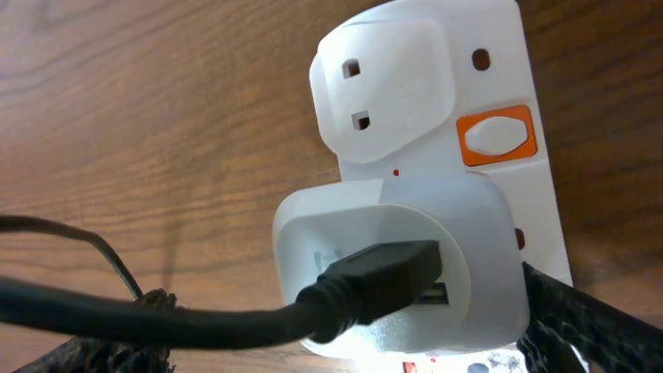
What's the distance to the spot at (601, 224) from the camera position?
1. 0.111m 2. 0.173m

1.

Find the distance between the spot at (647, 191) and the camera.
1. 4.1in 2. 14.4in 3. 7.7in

1.

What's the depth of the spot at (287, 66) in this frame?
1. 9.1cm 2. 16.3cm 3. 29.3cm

2.

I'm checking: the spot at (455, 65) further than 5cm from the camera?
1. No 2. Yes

2.

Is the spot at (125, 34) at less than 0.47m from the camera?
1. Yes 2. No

1.

